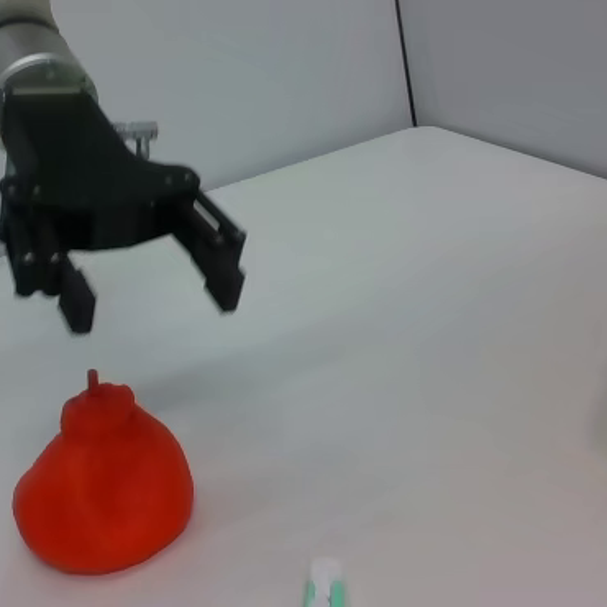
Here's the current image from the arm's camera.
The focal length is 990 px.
How far should the jaws open to grab the orange?
74 millimetres
